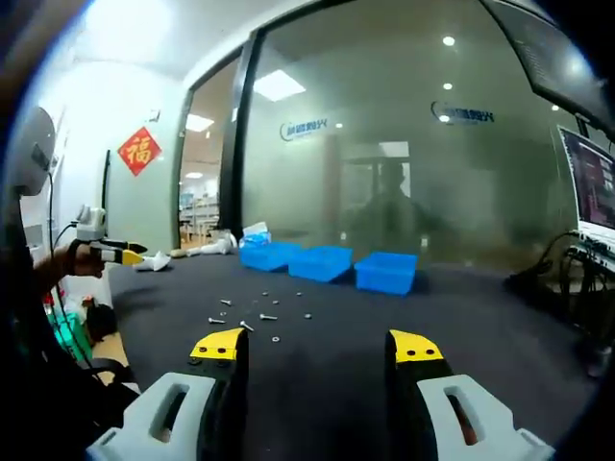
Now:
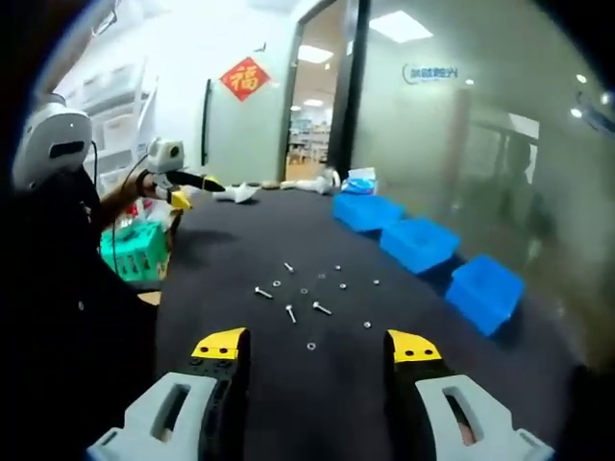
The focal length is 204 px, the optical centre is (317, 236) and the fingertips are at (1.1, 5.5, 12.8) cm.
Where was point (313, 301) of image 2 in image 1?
[258, 315]
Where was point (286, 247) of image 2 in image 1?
[217, 290]
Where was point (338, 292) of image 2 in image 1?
[274, 306]
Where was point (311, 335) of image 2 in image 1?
[271, 333]
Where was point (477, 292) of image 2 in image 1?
[379, 269]
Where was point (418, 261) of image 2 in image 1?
[326, 272]
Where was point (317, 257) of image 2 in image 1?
[245, 292]
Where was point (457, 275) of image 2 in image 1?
[359, 265]
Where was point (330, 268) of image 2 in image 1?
[259, 295]
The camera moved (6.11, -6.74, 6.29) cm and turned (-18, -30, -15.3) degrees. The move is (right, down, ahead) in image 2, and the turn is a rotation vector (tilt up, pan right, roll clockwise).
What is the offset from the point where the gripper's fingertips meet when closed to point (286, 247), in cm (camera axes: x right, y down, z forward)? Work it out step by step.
Match in image 1: (217, 290)
Lens distortion: too large to triangulate
Estimated depth ≈ 37.4 cm
Right of the camera = (x − centre x) × depth / focal length = (286 − 317) × 37.4 / 204 = -5.7 cm
Down from the camera = (y − centre y) × depth / focal length = (247 − 236) × 37.4 / 204 = 2.0 cm
From the fingertips = (right, down, depth) − fingertips = (-5.7, 2.0, 37.4) − (1.1, 5.5, 12.8) = (-6.8, -3.5, 24.6) cm
Between the fingers? no
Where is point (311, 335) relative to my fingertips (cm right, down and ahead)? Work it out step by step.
Match in image 1: (271, 333)
Lens distortion: small
Corrected for the turn = (271, 333) rotated by (18, 30, 15.3) degrees = (365, 262)
Disparity in y = 262 − 335 = -73 px
Pixels from centre = 262 − 236 = 26 px
Depth = (focal length × move down − pixels from centre × move ahead) / disparity = (204 × (-6.74) − 26 × 6.29) / (-73) = (-1374.96 − 163.54) / (-73) = -1538.5 / (-73) = 21.1 cm
Right of the camera ≈ -0.7 cm
Down from the camera ≈ 11.2 cm
From the fingertips = (right, down, depth) − fingertips = (-0.7, 11.2, 21.1) − (1.1, 5.5, 12.8) = (-1.8, 5.7, 8.3) cm
Between the fingers? no
